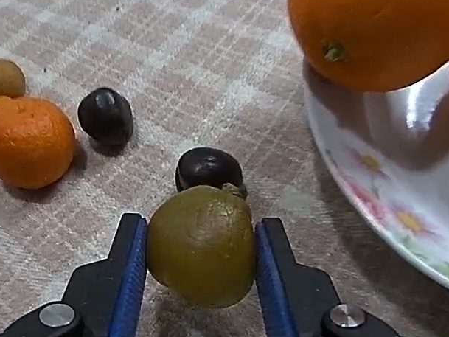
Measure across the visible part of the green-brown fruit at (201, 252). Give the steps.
Physical span ~ 3.3 cm
Edges: (201, 186), (201, 306)
Span in pixels = 306 - 186 = 120 px
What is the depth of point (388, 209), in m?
0.12
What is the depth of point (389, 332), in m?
0.07
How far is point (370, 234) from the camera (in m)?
0.15
